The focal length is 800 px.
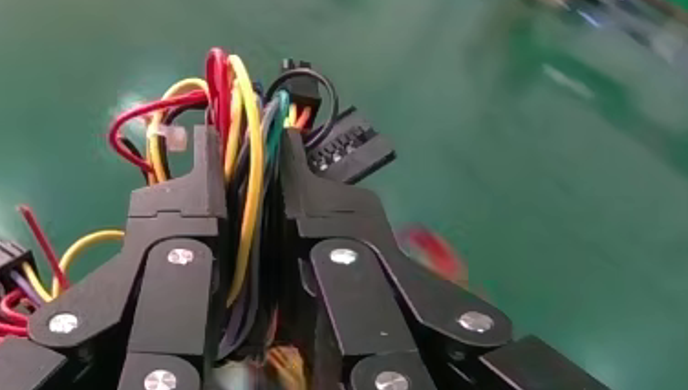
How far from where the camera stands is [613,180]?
12.953 ft

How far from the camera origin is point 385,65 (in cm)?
372.0

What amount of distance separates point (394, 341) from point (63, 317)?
4.1 cm

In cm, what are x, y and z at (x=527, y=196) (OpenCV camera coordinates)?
(72.2, 0.0, 343.2)

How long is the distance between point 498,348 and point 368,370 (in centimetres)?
1.8

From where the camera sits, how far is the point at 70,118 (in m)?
2.22

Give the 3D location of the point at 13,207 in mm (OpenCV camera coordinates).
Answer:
(-807, 34, 1856)

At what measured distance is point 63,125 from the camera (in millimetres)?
2172

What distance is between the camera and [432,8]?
460.1 centimetres

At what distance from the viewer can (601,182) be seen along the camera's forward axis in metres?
3.86

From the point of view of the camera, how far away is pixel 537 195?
3486 mm

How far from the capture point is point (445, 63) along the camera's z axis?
4081 mm

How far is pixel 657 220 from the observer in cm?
382.4

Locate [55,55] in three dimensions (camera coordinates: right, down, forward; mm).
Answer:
(-913, -441, 2406)

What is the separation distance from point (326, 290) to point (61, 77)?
95.19 inches
